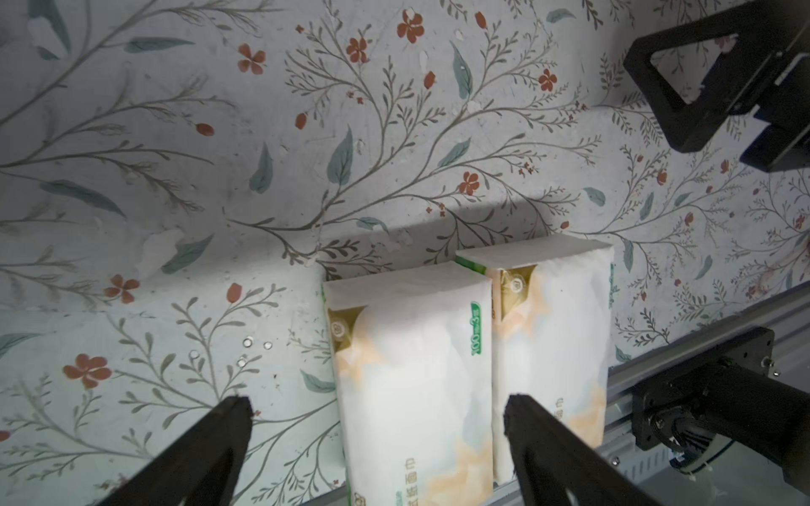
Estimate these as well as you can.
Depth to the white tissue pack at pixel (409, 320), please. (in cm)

13.7 cm

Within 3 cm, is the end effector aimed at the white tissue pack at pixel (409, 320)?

yes

